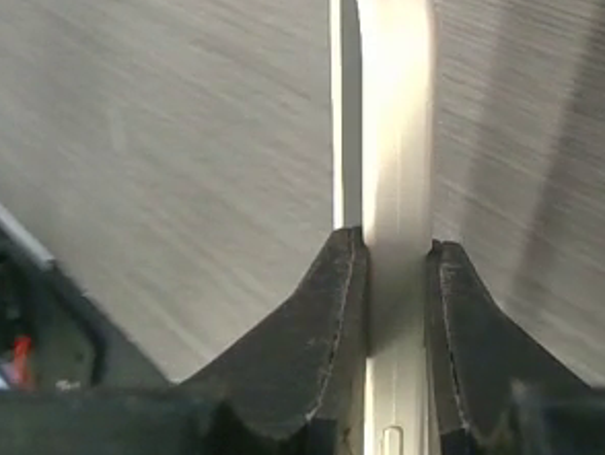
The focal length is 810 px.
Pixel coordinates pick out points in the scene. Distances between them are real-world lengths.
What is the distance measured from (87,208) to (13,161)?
0.304 ft

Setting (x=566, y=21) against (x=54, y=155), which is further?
(x=54, y=155)

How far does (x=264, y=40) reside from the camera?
1.028 feet

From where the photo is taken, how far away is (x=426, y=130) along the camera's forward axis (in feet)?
0.417

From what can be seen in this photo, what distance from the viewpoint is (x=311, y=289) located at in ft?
0.377

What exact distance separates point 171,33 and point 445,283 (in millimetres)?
274

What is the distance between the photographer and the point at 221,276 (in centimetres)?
36.0

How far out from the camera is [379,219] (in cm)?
13.2

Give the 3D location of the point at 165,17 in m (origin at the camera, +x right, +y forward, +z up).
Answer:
(-0.060, 0.362, 0.093)

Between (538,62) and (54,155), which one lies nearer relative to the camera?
(538,62)

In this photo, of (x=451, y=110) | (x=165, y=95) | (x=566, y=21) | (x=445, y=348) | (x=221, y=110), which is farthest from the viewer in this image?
(x=165, y=95)

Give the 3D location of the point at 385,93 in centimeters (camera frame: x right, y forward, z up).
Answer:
(1.3, 12.4, 2.1)

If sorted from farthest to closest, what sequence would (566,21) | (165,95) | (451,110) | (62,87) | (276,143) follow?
(62,87) → (165,95) → (276,143) → (451,110) → (566,21)

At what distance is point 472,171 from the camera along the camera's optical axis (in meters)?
0.247

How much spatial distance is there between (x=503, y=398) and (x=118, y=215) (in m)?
0.362

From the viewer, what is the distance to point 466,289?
11.2 centimetres

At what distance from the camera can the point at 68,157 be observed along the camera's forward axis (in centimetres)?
45.2

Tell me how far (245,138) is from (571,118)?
15.0 cm

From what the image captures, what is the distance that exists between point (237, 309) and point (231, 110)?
85 millimetres

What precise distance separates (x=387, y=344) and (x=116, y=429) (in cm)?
10.8

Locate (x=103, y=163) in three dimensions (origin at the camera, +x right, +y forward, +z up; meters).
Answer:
(-0.099, 0.423, 0.033)

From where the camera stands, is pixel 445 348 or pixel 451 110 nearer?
pixel 445 348

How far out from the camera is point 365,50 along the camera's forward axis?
125 millimetres
